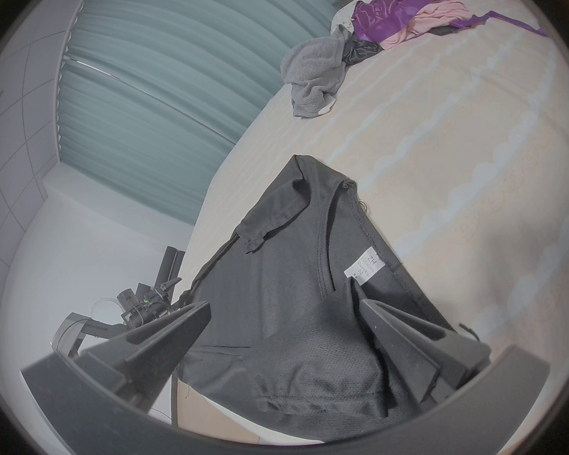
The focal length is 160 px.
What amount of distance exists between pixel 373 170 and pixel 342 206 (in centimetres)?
5.0

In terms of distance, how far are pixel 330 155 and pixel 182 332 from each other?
0.242 metres

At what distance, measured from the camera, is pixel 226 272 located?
32.7 cm

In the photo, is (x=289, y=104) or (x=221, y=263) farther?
(x=289, y=104)

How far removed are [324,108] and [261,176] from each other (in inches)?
8.24

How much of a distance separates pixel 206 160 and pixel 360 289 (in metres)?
1.942

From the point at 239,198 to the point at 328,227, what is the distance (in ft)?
1.159

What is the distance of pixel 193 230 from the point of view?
1.023 metres

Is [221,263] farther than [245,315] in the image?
Yes

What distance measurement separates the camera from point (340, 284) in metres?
0.135

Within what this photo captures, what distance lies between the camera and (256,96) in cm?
117.5

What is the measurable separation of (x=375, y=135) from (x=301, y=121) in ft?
0.759

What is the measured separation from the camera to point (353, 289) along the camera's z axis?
11.5cm

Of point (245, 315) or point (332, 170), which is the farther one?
point (245, 315)

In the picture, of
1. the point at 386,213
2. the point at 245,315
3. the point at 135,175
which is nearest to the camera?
the point at 386,213

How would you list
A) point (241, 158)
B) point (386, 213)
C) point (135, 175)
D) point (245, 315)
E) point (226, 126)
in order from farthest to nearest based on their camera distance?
point (135, 175) > point (226, 126) > point (241, 158) > point (245, 315) > point (386, 213)

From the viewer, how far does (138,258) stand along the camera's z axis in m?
1.728

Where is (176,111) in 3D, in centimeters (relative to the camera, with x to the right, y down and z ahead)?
(-101.4, -108.4, 114.9)

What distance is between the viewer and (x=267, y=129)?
573 millimetres

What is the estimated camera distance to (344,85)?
265 millimetres

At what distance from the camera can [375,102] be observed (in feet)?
0.588

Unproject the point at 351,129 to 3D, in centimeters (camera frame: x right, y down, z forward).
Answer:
(9.5, -13.8, 20.0)

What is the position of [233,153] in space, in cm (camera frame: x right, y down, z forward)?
(-35.9, -52.2, 106.4)
